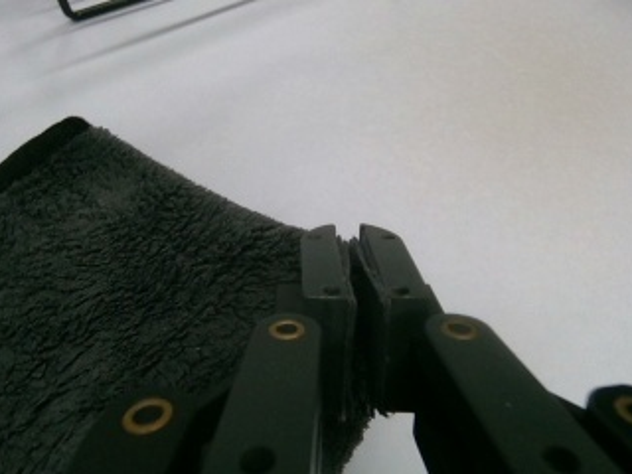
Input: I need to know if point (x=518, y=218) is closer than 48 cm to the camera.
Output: yes
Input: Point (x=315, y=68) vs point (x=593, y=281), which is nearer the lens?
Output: point (x=593, y=281)
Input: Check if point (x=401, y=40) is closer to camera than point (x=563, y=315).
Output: no
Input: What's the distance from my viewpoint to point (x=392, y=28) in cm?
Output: 24 cm
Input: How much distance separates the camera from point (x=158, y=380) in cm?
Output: 11 cm
